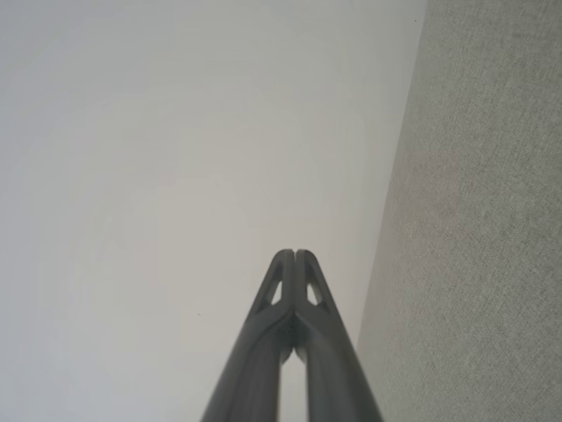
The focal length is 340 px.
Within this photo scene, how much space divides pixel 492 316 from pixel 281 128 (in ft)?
1.389

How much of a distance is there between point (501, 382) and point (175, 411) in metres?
0.878

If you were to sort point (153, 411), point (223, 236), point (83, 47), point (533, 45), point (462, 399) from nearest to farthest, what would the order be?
1. point (533, 45)
2. point (462, 399)
3. point (83, 47)
4. point (223, 236)
5. point (153, 411)

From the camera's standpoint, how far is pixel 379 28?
1.612 feet

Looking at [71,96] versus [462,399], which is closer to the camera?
[462,399]

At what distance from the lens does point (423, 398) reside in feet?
0.975

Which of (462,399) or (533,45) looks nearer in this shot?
(533,45)

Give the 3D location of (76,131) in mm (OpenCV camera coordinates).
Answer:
(-315, -122, 526)

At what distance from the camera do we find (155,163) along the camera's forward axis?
56.3 cm

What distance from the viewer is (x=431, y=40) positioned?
0.970 ft

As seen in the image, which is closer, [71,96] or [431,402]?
[431,402]

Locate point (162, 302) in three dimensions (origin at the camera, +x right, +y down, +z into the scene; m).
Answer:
(-0.239, 0.183, 0.700)

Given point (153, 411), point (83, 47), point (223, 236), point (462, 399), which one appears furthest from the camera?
point (153, 411)

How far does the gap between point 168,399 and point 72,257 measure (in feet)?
1.458

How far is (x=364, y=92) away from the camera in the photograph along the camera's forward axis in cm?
53.7

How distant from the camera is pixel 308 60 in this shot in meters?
0.511

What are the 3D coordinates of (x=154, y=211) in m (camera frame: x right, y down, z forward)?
(-0.220, 0.000, 0.603)

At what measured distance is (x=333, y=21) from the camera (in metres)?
0.487

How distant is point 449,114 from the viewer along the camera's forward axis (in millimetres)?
252

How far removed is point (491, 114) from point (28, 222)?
690 millimetres

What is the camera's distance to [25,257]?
0.625 m

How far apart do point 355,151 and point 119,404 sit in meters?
0.813

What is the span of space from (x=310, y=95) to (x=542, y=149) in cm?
41.2
